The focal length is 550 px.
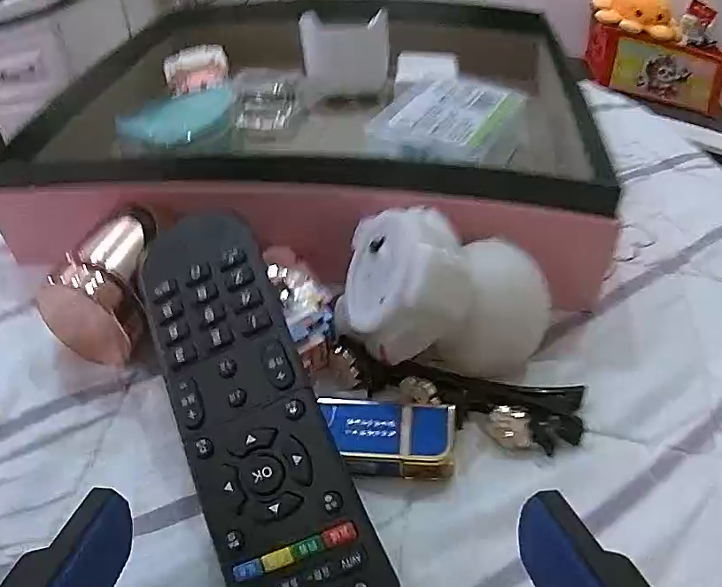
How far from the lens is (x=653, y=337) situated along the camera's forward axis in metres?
0.199

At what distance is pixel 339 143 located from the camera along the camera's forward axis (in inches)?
11.85

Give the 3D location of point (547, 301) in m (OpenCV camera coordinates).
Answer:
(0.062, 0.002, 0.174)

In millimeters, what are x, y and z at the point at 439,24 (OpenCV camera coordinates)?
(58, -193, 354)

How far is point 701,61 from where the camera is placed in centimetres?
99.5

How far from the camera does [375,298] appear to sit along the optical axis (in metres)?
0.168

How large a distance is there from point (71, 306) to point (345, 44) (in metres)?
0.230

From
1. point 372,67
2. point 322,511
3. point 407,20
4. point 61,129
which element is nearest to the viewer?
point 322,511

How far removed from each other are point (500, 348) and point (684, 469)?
0.261 feet

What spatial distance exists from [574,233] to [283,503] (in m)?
0.134

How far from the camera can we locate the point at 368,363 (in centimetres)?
18.5

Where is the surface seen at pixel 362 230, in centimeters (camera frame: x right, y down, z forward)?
(0.1, -2.1, 18.4)

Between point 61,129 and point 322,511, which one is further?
point 61,129

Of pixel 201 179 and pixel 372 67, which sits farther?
pixel 372 67

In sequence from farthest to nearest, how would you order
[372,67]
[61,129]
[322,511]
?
[372,67] → [61,129] → [322,511]

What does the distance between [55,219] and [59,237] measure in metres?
0.011

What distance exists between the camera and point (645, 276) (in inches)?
8.82

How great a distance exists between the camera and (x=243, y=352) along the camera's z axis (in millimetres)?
161

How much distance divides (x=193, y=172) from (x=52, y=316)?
7.8cm

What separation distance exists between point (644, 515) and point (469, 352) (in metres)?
0.079

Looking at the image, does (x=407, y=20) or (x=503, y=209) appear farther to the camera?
(x=407, y=20)

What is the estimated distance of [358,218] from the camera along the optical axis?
0.200m

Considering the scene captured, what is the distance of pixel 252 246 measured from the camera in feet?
0.596
